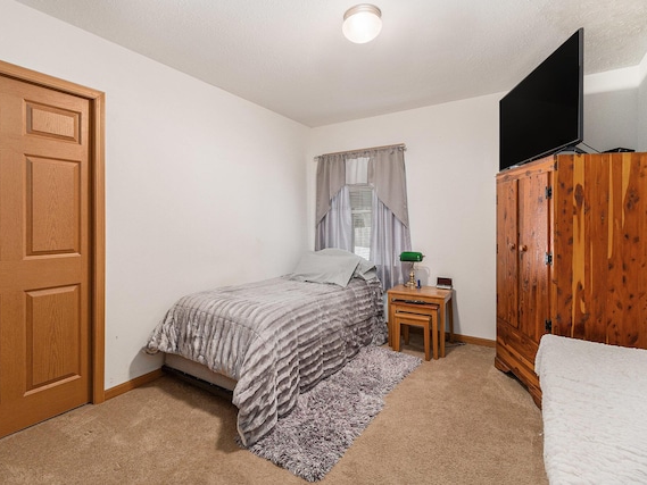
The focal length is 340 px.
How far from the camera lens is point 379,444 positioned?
193 centimetres

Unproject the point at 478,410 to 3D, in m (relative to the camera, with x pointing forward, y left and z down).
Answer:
(2.30, -1.02, 1.12)

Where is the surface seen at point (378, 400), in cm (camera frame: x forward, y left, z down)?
(239, -38, 110)

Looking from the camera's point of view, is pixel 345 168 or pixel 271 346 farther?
pixel 345 168

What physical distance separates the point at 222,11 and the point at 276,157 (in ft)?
6.59

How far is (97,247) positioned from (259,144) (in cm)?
203

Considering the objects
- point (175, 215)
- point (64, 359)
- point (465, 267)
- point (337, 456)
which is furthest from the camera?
point (465, 267)

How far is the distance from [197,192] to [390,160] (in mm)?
2189

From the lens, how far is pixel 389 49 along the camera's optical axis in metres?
2.54

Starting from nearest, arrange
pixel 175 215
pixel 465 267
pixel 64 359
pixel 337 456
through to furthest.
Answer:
pixel 337 456
pixel 64 359
pixel 175 215
pixel 465 267

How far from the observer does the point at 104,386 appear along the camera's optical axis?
2374mm

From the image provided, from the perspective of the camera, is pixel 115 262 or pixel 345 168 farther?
pixel 345 168

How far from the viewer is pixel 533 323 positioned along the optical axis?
2440 millimetres

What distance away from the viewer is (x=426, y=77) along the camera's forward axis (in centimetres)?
307

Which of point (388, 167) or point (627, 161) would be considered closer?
point (627, 161)

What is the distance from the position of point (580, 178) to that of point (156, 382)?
334 cm

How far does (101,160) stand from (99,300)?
0.98 metres

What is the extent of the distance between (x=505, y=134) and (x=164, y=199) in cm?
300

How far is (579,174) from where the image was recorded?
2.16m

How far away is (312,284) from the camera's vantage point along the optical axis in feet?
11.3

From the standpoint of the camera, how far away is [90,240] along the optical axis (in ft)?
7.66

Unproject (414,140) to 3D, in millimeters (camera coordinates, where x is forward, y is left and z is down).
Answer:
(3888, -1020, -1156)

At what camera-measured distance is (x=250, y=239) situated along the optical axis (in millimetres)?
3635
